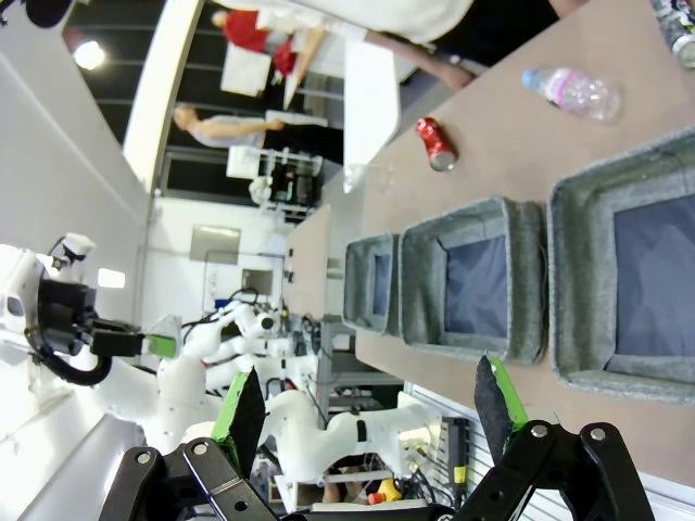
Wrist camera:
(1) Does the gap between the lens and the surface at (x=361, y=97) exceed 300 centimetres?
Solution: Nope
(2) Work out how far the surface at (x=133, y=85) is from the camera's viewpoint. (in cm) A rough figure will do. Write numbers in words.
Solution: Four hundred forty-five centimetres
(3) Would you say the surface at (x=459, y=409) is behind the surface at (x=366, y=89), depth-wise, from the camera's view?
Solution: Nope
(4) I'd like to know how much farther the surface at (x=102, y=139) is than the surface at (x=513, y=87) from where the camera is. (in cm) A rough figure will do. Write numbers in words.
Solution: Two hundred sixty centimetres
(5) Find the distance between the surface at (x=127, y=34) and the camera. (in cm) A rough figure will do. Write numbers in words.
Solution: Four hundred twenty-three centimetres
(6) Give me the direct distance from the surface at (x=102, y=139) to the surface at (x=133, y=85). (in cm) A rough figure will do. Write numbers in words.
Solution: One hundred ninety centimetres
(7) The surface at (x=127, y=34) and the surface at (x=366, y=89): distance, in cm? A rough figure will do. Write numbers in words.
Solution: Four hundred seventy-four centimetres
